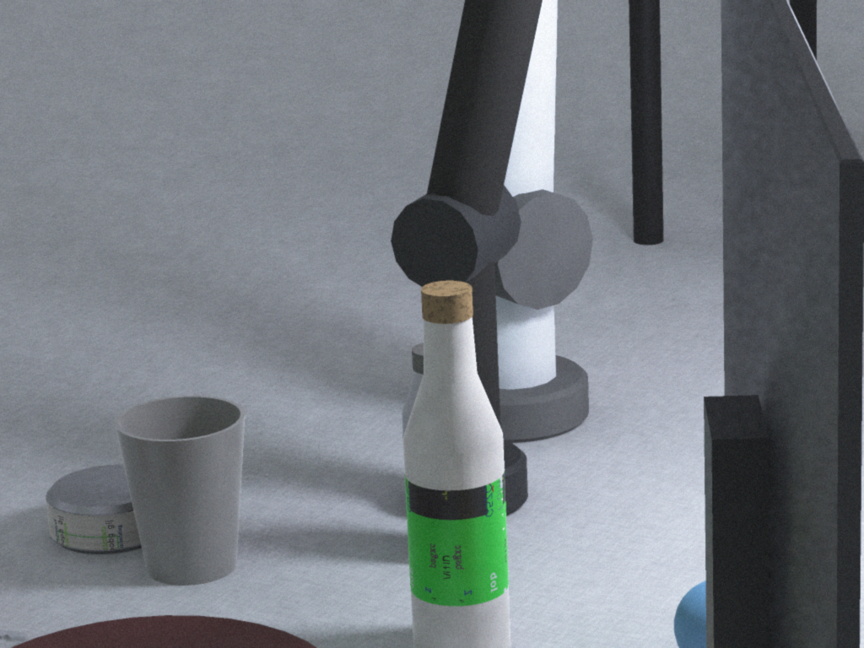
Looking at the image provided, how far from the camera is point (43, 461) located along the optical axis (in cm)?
192.4

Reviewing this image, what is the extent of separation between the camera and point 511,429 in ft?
6.27

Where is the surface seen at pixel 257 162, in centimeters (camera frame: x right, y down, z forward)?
(-18.4, -17.1, 273.0)

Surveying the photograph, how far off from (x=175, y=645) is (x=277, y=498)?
271mm

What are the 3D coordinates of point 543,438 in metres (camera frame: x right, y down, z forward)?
(0.083, 0.085, 1.921)

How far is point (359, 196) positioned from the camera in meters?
2.59

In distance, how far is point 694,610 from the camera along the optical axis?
1.52m

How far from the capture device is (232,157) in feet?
9.04

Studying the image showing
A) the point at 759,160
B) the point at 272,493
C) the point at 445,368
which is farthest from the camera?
the point at 272,493

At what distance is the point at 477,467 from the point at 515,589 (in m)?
0.17

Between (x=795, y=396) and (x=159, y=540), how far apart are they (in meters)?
0.75

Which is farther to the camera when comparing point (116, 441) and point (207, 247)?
point (207, 247)

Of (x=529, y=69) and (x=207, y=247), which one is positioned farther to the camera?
(x=207, y=247)

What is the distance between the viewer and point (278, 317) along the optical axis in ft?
7.31

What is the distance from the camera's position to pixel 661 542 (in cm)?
173.1

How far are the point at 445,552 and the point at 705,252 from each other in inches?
34.15

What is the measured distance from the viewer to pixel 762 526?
1148 mm
